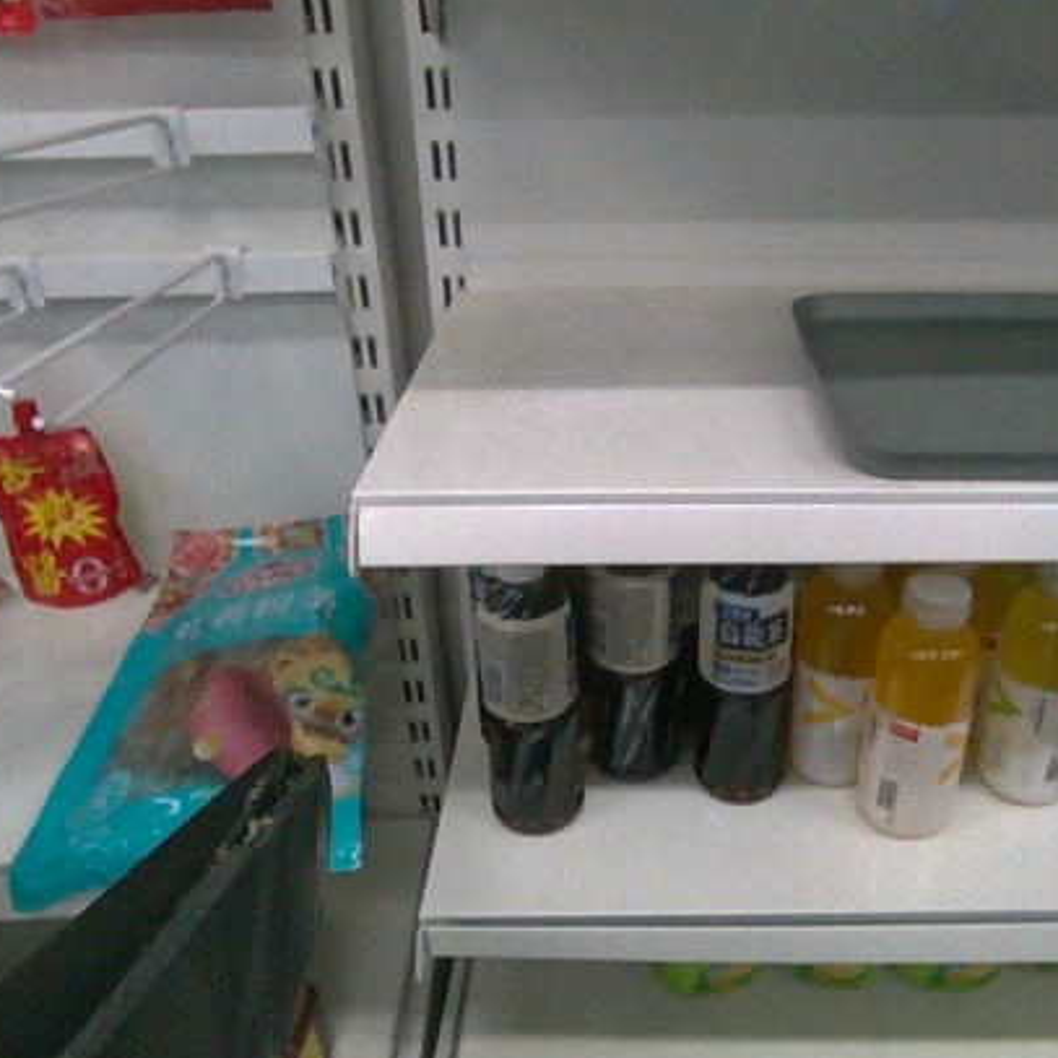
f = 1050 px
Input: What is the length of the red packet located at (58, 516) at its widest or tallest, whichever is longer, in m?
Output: 0.177
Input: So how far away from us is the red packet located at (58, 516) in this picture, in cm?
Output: 84.5
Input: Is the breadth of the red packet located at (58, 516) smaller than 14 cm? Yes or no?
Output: yes
